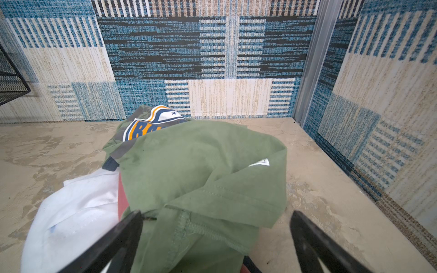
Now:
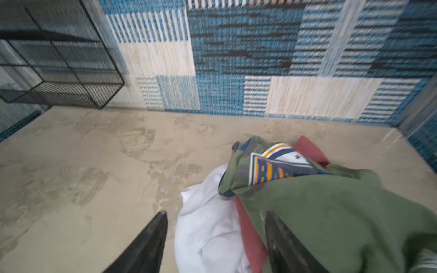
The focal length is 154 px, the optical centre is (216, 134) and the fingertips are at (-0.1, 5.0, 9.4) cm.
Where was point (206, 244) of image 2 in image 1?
[65, 219]
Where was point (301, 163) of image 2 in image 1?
[176, 117]
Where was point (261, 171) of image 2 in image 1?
[137, 129]
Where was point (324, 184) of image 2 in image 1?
[187, 126]
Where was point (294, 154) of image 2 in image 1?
[171, 112]
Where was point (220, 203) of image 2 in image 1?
[102, 176]
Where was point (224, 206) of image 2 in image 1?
[106, 180]
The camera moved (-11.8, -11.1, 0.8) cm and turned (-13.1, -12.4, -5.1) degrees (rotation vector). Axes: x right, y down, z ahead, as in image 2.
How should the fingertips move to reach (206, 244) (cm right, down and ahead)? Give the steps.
Match in image 1: (65, 219)
Lens distortion: small
With the camera's turn undone = (65, 219) rotated by (13.1, 12.4, 5.1) degrees = (124, 159)
Parallax in y = 159 − 244 = -85 px
Pixels from centre = 159 − 134 = 25 px
Depth = (focal length × move down − pixels from centre × move ahead) / parallax = (154 × (-11.1) − 25 × 0.8) / (-85) = (-1709.4 − 20) / (-85) = -1729.4 / (-85) = 20.3 cm
Right of the camera ≈ -1.3 cm
Down from the camera ≈ 13.6 cm
Offset = (right, down, depth) − fingertips = (-1.3, 13.6, 20.3) − (-0.1, 5.0, 9.4) = (-1.2, 8.6, 10.9) cm
Would closing now pinch that exact spot? no
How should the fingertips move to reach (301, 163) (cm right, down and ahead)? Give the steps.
Match in image 1: (176, 117)
Lens distortion: small
With the camera's turn undone = (176, 117) rotated by (13.1, 12.4, 5.1) degrees = (212, 79)
Parallax in x = 212 − 301 = -89 px
Pixels from centre = 212 − 216 = -4 px
Depth = (focal length × move right − pixels from centre × move ahead) / parallax = (154 × (-11.8) − (-4) × 0.8) / (-89) = (-1817.2 − (-3.2)) / (-89) = -1814 / (-89) = 20.4 cm
Right of the camera ≈ 11.4 cm
Down from the camera ≈ 3.6 cm
Offset = (right, down, depth) − fingertips = (11.4, 3.6, 20.4) − (-0.1, 5.0, 9.4) = (11.5, -1.4, 11.0) cm
Would closing now pinch that exact spot? no
